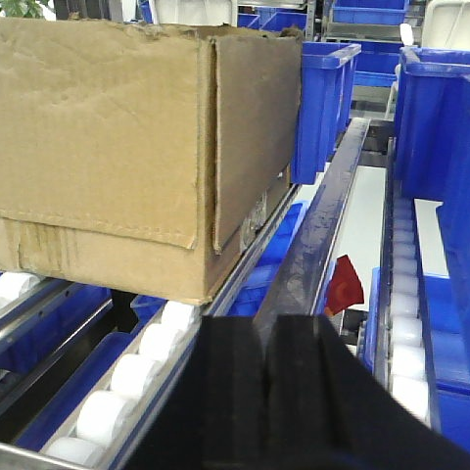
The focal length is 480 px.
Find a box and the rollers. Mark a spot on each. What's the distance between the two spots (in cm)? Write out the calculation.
Box: pixel (97, 147), depth ≈ 33.1 cm
Rollers: pixel (137, 366), depth ≈ 31.4 cm
Offset across the image ≈ 14.8 cm
Depth offset = 33.1 - 31.4 = 1.7 cm
Distance = sqrt(offset across the image^2 + depth offset^2) = sqrt(14.8^2 + 1.7^2) = 14.9 cm
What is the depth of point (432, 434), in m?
0.072
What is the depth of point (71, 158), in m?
0.339
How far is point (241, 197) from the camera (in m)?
0.408
